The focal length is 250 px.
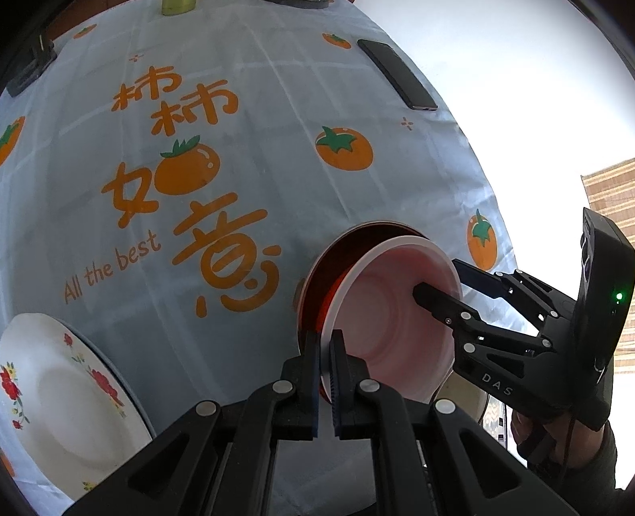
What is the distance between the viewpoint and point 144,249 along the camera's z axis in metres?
0.149

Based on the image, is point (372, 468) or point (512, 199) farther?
point (512, 199)

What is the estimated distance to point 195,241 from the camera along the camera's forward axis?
0.164m

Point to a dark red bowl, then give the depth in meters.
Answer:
(338,254), 0.136 meters

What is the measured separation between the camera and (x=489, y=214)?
12.09 inches

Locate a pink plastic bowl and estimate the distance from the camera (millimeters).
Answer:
[392,318], 175 millimeters

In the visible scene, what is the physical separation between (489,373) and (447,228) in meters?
0.200

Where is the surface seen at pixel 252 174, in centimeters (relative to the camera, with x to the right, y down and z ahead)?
(-5.2, -6.8, 18.8)

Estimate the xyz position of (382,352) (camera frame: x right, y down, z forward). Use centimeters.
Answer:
(4.9, 7.0, 17.0)

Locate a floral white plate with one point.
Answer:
(57, 394)

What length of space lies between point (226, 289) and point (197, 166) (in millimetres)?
102

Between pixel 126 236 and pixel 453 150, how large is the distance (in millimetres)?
402

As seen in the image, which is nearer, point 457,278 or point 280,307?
point 457,278

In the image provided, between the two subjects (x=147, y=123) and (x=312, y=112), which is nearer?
(x=147, y=123)

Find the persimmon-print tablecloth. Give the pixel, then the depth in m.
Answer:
(258, 117), 0.199 m

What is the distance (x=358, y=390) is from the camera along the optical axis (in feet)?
0.233

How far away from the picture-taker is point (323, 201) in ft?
0.676

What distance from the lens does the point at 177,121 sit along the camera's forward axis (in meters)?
0.171

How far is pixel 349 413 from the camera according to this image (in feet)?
0.212

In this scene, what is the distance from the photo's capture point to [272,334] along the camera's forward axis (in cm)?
17.2

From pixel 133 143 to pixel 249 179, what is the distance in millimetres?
118
